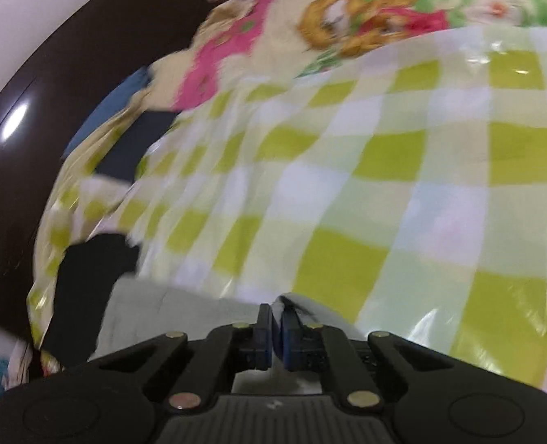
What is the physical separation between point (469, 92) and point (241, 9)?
1.06m

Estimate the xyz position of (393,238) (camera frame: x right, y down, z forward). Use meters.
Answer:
(0.078, 0.010, 0.187)

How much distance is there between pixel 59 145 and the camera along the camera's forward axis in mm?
792

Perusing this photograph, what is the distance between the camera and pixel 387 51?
1.014 feet

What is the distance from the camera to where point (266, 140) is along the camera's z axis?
320mm

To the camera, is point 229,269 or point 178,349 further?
point 229,269

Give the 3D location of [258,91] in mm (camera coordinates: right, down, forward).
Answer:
(-23, -198, 429)

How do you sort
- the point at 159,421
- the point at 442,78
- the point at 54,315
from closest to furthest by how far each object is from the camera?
the point at 159,421 → the point at 442,78 → the point at 54,315

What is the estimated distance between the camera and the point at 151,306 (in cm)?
26.7

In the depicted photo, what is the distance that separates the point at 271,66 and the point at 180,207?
1.106 ft

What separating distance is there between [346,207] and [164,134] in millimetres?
574

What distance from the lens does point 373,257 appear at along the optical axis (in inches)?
7.25

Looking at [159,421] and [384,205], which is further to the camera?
[384,205]

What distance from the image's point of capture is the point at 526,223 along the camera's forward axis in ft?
0.42

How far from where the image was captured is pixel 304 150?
0.29 meters

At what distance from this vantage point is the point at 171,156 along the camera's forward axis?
551 mm

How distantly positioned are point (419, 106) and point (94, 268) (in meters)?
0.48
